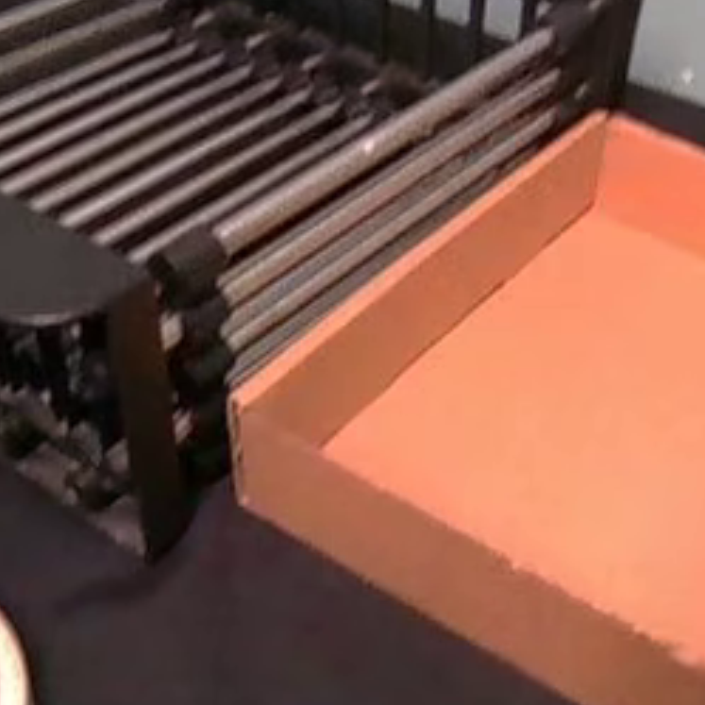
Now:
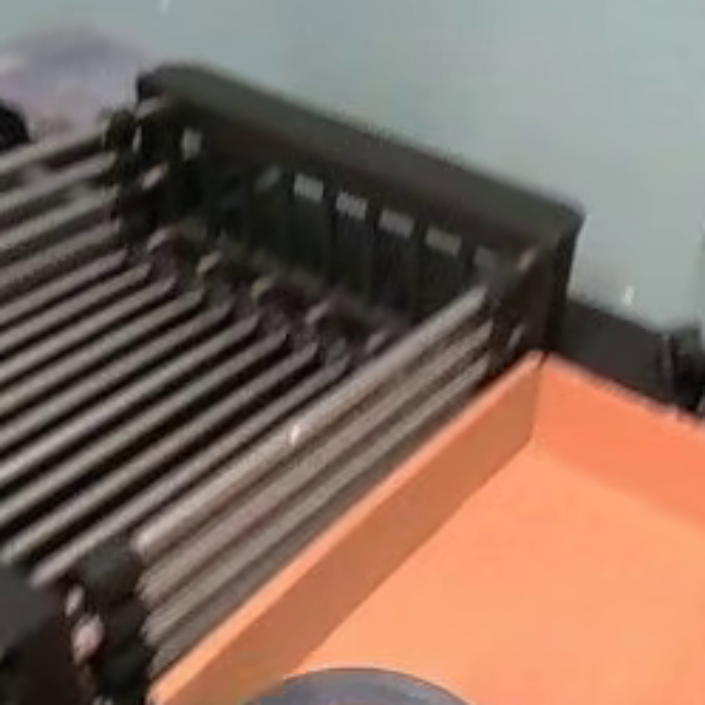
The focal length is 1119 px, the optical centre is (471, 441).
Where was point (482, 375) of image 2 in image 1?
[550, 126]
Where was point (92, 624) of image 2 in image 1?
[173, 320]
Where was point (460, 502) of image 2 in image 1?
[525, 259]
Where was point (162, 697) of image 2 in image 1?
[247, 398]
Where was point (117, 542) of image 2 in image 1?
[199, 233]
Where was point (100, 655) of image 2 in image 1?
[180, 356]
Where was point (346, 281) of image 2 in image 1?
[400, 55]
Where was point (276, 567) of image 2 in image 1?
[348, 295]
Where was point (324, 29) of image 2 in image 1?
out of view
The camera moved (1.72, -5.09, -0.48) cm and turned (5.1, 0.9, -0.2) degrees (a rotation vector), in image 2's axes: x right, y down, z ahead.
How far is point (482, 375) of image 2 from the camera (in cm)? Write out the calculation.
Match in image 1: (550, 126)
Lens distortion: small
Without the rotation = (550, 126) rotated by (-5.1, -0.9, 0.2) degrees = (532, 232)
Parallax in y = 232 - 375 = -143 px
Pixels from centre = 232 - 441 = -209 px
Depth = (focal length * move down - pixels from centre * move ahead) / parallax = (1119 * (-5.09) - (-209) * (-0.48)) / (-143) = (-5695.71 - 100.32) / (-143) = -5796.03 / (-143) = 40.5 cm
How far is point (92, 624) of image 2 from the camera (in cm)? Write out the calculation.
Match in image 1: (173, 320)
Lens distortion: small
Without the rotation = (173, 320) rotated by (-5.1, -0.9, 0.2) degrees = (156, 419)
Parallax in y = 419 - 624 = -205 px
Pixels from centre = 419 - 441 = -22 px
Depth = (focal length * move down - pixels from centre * move ahead) / parallax = (1119 * (-5.09) - (-22) * (-0.48)) / (-205) = (-5695.71 - 10.56) / (-205) = -5706.27 / (-205) = 27.8 cm
